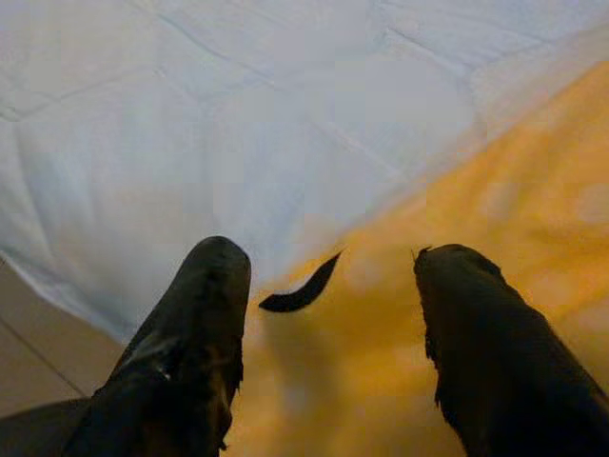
How much farther the spot at column 82, row 169 is than the spot at column 441, row 32 from the camera: 0.02 m.
How much farther the spot at column 121, row 100 is than the spot at column 365, row 266 from the camera: 0.05 m.
How much farther the spot at column 147, row 226 is than the spot at column 342, row 202 from the camera: 0.02 m.
The vector from the spot at column 147, row 226 to the spot at column 342, row 202 has a length of 0.08 m.
From the viewpoint of this photo, the spot at column 480, row 114 is 0.14 m away.
As the crow flies, the spot at column 480, row 114 to the spot at column 82, row 169 is 0.17 m.
The direct distance between the spot at column 365, row 266 and the spot at column 441, row 32 works out to 0.10 m.
